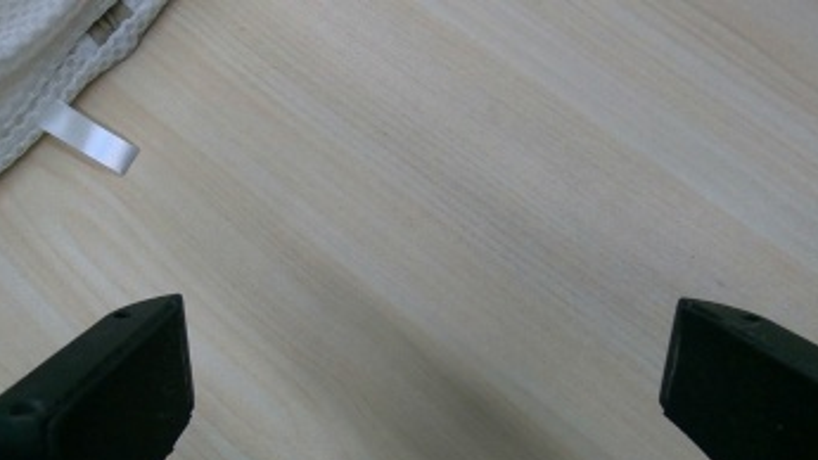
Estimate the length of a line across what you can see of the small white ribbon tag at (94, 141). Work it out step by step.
Real size ≈ 3.4 cm
Opposite edges: (45, 110), (129, 163)
Apparent size = sqrt((129 - 45)^2 + (163 - 110)^2) = 99 px
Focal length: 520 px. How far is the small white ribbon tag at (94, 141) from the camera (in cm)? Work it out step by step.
Distance from the camera = focal length * real size / apparent size = 520 * 3.4 / 99 = 17.9 cm
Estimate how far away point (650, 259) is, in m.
0.145
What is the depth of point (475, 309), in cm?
14.9
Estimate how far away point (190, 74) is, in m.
0.169
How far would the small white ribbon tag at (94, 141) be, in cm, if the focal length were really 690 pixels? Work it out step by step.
Distance from the camera = focal length * real size / apparent size = 690 * 3.4 / 99 = 23.7 cm
